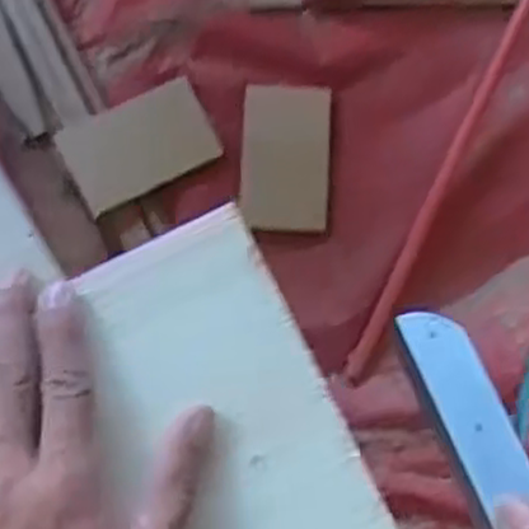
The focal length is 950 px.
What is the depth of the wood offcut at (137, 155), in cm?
123.9
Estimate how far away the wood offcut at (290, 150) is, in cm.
124.6
